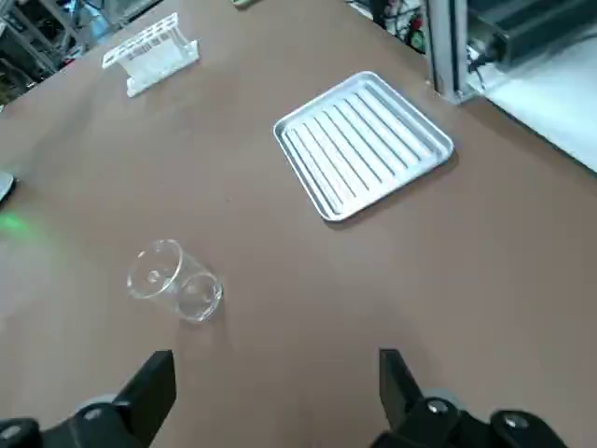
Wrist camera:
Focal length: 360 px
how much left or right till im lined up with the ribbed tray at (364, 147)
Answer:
0.103 meters right
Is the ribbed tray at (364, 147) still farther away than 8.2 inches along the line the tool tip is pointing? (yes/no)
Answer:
Yes
